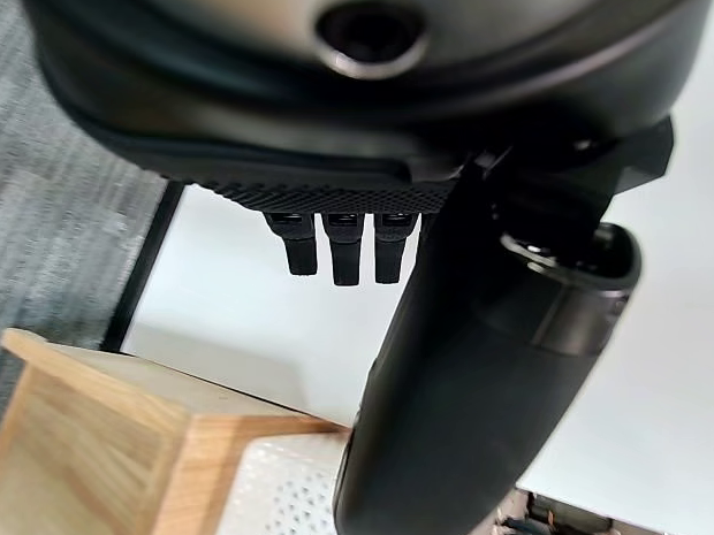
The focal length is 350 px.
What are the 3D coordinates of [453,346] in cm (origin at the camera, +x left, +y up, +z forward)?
(-1.8, -1.5, 6.5)

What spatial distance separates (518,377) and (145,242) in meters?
0.71

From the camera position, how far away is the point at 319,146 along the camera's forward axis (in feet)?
0.20

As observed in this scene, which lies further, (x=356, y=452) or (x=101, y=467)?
(x=101, y=467)

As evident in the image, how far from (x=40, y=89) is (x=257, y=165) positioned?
0.66 meters

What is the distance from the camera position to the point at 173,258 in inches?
23.64

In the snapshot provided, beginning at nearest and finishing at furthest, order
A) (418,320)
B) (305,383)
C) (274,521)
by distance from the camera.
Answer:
(418,320) < (274,521) < (305,383)

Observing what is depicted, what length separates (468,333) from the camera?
0.206 feet

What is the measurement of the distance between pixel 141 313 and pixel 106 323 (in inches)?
2.83

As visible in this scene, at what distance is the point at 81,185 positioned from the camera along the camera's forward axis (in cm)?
56.7

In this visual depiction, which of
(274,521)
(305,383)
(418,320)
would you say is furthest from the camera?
(305,383)

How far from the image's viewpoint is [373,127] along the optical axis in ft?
0.19

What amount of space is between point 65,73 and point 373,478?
9.1 cm

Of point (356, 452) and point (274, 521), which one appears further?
point (274, 521)

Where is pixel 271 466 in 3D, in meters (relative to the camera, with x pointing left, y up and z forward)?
(0.072, -0.167, 0.293)

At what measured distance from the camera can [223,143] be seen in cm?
6.0

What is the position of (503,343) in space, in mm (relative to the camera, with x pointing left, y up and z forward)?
(-26, -14, 61)

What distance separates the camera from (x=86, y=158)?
57.0cm

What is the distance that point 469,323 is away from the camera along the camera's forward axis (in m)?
0.06

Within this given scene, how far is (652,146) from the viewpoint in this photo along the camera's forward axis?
2.41 inches

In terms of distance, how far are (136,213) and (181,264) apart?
143 mm

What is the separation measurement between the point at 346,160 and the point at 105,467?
0.41 meters

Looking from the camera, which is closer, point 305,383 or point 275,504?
point 275,504
